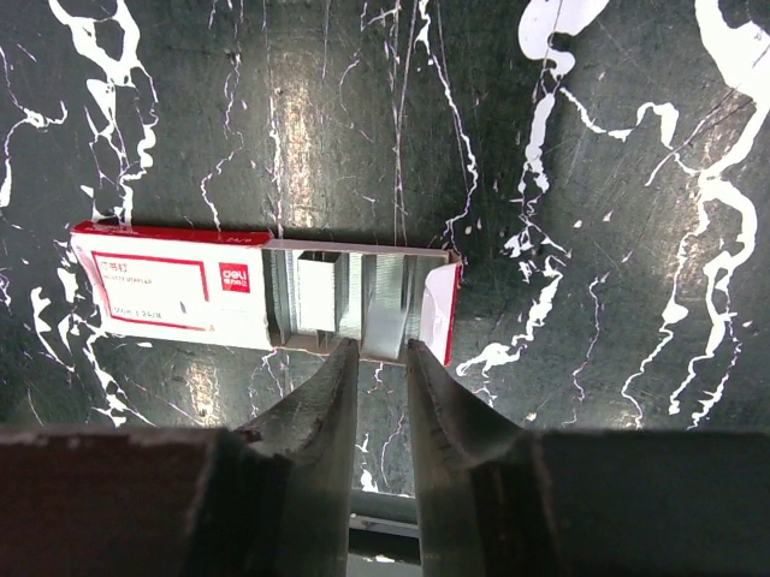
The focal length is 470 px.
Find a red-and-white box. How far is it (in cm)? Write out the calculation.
Location: (188, 285)
Edges: (258, 349), (267, 232)
Size in the image = √((267 − 258)² + (349 − 232)²) = 117 px
Physical size ≈ 4.1 cm
Distance = focal length × physical size / size in the image = 470 × 4.1 / 117 = 16.5 cm
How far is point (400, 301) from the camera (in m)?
0.153
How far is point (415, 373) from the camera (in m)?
0.122
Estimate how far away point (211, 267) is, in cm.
15.1
